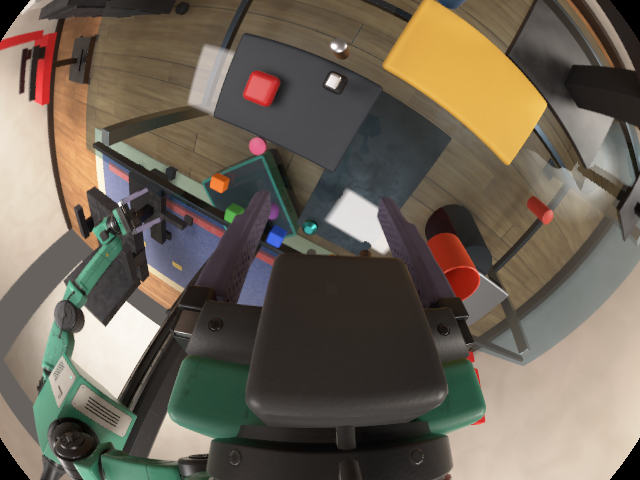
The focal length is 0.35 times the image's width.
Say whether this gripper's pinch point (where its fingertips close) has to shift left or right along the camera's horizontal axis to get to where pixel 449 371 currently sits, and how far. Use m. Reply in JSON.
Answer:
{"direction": "right", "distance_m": 0.030}

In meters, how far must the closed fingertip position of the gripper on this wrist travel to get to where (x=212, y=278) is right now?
0.10

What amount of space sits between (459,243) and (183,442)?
4.19 metres

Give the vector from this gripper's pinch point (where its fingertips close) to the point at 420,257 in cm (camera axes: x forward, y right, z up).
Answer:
(-6.3, 4.5, -3.6)

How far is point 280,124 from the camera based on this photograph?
31.9cm

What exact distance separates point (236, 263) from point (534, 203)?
48.7 centimetres

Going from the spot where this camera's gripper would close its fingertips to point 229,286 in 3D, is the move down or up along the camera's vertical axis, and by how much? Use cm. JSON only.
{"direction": "down", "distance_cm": 4.6}

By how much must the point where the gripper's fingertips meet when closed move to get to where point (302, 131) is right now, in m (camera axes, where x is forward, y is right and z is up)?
(0.154, -0.031, 0.140)

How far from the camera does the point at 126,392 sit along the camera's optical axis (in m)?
0.35

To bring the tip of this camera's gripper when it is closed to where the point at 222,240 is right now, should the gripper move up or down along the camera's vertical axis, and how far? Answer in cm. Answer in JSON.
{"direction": "down", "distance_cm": 2.7}

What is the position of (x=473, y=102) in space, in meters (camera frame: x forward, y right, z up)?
(0.234, 0.224, 0.200)

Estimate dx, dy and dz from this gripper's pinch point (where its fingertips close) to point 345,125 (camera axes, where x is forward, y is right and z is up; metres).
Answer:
(0.138, 0.034, 0.142)

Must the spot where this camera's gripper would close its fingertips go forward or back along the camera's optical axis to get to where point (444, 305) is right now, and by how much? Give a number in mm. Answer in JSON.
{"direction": "back", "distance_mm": 89}

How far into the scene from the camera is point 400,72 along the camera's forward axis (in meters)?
0.24

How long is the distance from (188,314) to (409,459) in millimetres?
76

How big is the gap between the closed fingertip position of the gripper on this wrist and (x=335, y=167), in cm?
20.1

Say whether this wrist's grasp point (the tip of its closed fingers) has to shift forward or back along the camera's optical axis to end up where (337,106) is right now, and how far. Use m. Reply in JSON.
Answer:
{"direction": "forward", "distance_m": 0.123}

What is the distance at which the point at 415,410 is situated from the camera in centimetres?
2.5

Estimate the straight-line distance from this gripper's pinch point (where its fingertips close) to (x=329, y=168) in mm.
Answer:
201

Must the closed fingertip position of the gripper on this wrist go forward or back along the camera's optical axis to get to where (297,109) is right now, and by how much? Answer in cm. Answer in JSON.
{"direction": "forward", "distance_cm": 13.5}
